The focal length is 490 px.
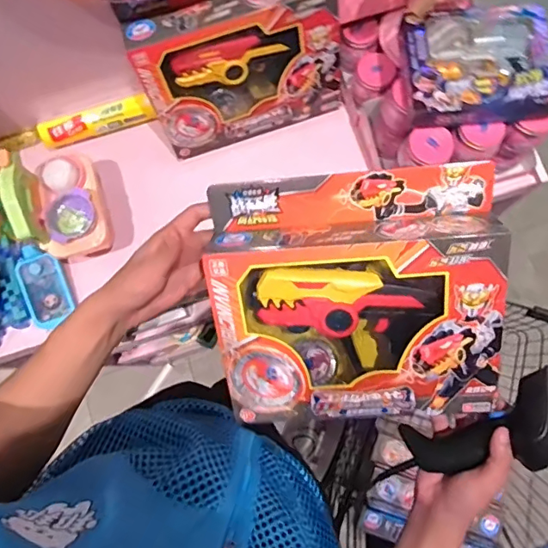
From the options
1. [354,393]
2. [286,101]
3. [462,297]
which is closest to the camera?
[462,297]

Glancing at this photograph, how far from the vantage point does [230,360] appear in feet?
1.634

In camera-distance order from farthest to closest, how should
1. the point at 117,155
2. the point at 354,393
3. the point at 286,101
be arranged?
the point at 117,155, the point at 286,101, the point at 354,393

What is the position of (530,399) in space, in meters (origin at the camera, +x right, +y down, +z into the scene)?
(0.255, 0.125, 0.481)

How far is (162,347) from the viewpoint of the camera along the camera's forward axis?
4.257ft

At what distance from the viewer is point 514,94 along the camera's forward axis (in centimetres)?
56.8

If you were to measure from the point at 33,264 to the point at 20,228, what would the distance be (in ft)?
0.431

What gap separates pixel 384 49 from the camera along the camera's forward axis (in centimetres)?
71.8

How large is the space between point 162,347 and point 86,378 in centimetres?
80.7

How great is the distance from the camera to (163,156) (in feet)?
3.263

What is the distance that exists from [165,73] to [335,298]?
0.391m

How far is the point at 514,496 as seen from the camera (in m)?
0.996

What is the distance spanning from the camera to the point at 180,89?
0.667 m

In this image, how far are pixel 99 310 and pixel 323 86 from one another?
462 mm

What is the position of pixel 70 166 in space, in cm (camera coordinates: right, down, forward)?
(-27.4, -14.5, 67.4)

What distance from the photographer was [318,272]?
1.510 ft

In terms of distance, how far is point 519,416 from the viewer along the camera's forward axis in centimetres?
48.3

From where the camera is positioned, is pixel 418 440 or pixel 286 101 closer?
pixel 418 440

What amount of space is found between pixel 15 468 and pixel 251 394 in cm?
22.8

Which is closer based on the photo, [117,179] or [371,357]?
[371,357]

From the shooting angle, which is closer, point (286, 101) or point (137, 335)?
point (286, 101)

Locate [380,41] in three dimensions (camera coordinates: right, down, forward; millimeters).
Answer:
(159, -345, 718)

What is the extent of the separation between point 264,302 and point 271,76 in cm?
42.8
